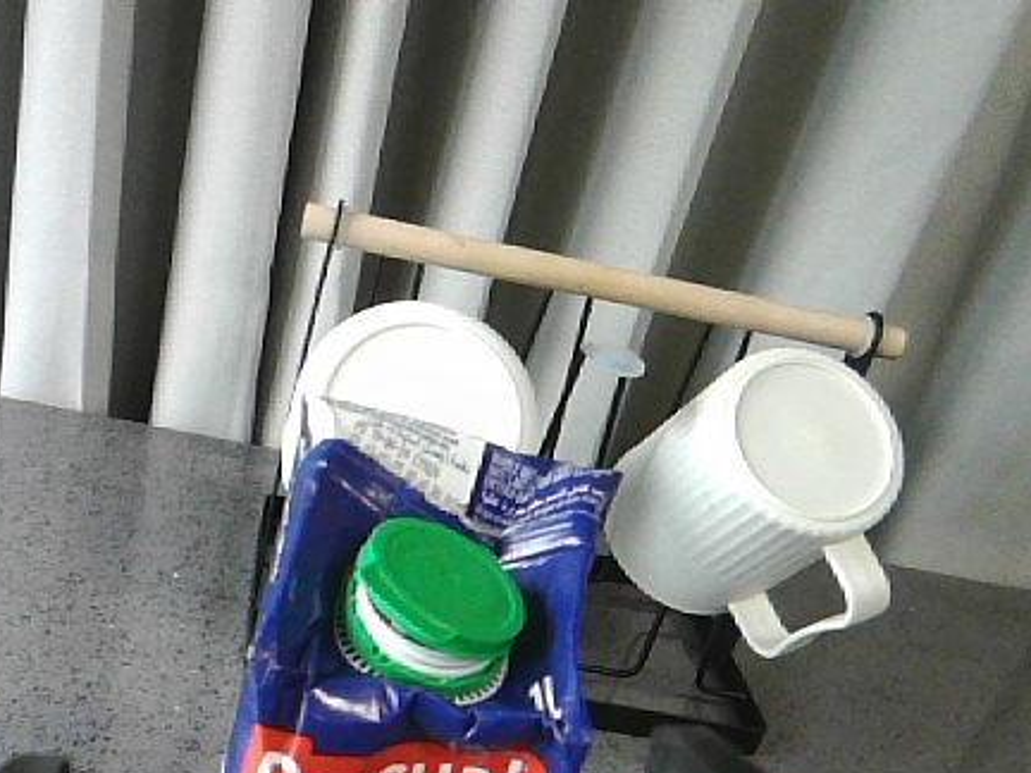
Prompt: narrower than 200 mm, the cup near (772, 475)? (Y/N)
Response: Y

